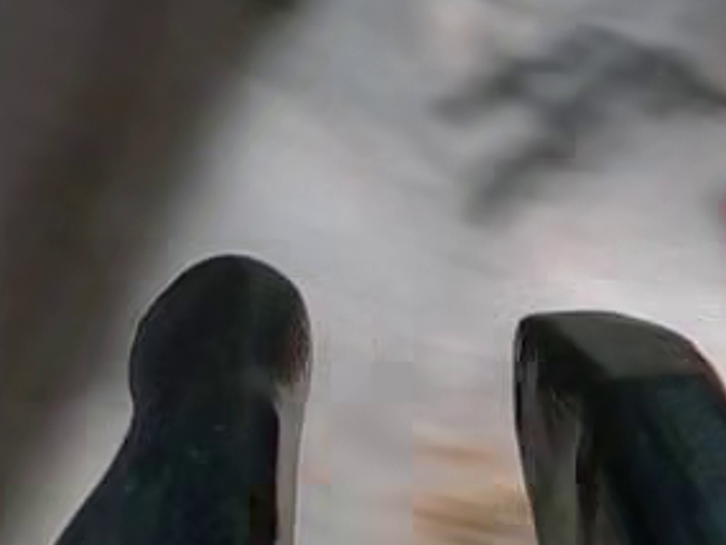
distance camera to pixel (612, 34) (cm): 70
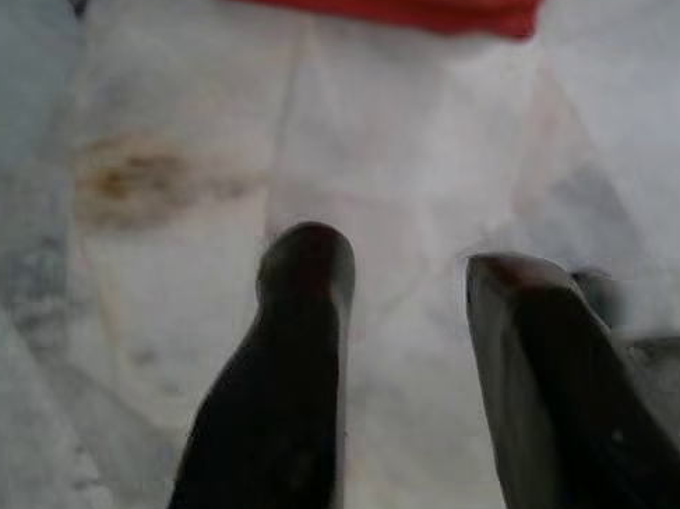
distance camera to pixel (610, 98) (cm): 58
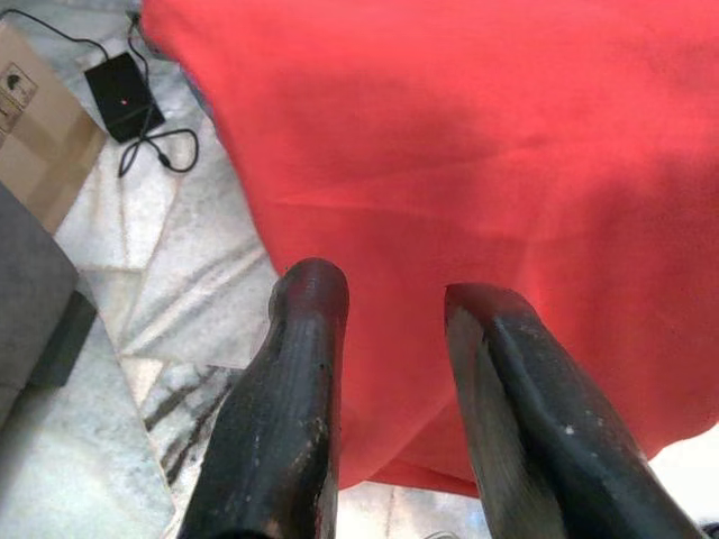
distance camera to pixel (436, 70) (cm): 18
